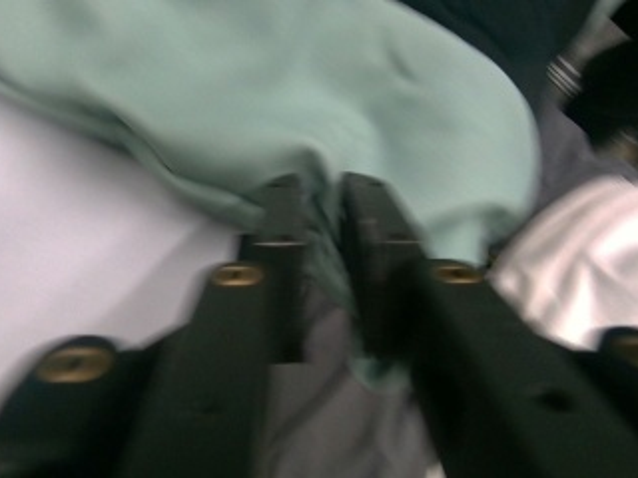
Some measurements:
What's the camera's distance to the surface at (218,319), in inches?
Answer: 2.6 in.
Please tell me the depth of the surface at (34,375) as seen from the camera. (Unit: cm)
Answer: 5.7 cm.
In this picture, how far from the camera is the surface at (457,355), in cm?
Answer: 6.4 cm.
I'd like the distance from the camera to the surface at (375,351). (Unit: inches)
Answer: 3.5 in.
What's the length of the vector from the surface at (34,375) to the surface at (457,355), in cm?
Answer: 5.9 cm.
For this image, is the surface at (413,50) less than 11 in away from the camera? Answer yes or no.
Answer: Yes.
